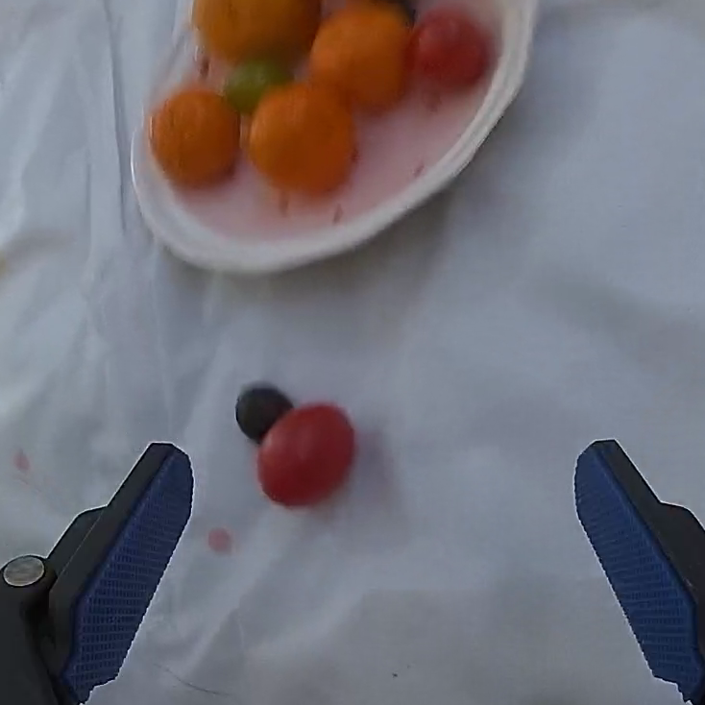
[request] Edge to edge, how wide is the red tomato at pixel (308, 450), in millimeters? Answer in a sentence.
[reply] The physical width of the red tomato at pixel (308, 450) comes out to 32 millimetres.
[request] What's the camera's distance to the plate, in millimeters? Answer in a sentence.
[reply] As far as I can tell, the plate is 247 millimetres from the camera.
